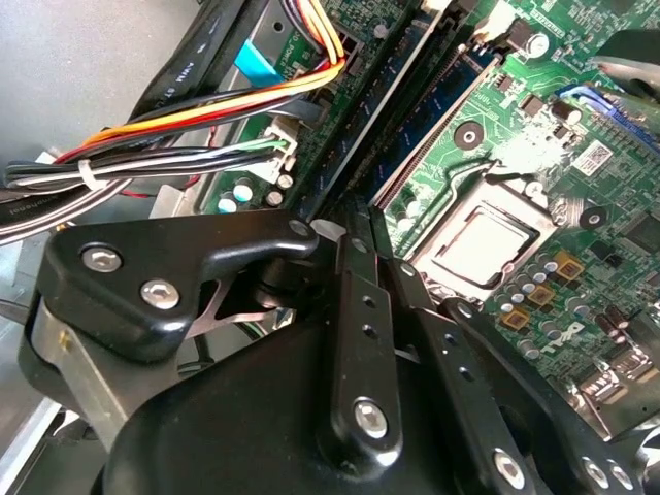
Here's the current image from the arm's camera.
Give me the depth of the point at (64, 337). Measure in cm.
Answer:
about 7.1 centimeters
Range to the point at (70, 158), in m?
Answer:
about 0.114 meters
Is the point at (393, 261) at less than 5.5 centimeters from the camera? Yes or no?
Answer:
no
